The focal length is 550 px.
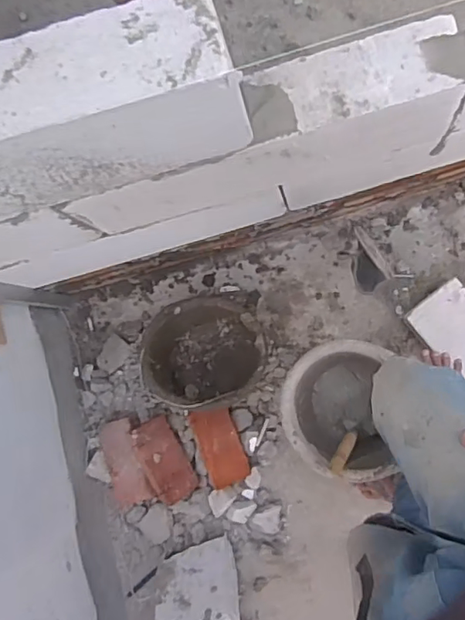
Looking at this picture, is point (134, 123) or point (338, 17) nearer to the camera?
point (134, 123)

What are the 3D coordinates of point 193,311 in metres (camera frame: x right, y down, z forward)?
(-0.076, 0.007, 1.211)

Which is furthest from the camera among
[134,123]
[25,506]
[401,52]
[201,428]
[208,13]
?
[201,428]

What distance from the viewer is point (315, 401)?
49.91 inches

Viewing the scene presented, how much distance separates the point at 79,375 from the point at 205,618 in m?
0.624

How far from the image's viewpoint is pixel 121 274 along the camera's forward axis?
1349mm

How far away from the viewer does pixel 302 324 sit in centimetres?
132.5

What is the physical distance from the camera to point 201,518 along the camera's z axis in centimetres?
132.5

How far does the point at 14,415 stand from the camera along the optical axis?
3.649ft

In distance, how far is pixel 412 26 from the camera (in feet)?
2.405

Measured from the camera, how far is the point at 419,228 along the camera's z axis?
127.5cm

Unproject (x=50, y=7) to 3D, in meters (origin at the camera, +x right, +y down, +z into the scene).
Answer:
(-0.429, -0.733, 1.460)

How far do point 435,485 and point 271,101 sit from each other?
53.5 cm

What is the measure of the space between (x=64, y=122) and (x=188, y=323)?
69.0 cm

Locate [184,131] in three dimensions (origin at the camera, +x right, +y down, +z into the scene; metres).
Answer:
(-0.052, -0.214, 0.692)

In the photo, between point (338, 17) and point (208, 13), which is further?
point (338, 17)

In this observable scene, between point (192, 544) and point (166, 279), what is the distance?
2.119 ft

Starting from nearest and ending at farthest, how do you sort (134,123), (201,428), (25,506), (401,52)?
1. (134,123)
2. (401,52)
3. (25,506)
4. (201,428)

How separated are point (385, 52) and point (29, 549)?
1026 millimetres

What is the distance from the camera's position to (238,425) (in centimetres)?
129.9

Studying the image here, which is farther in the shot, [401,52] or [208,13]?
[401,52]

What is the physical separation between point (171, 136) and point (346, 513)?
1008 millimetres

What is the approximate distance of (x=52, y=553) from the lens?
1133 millimetres
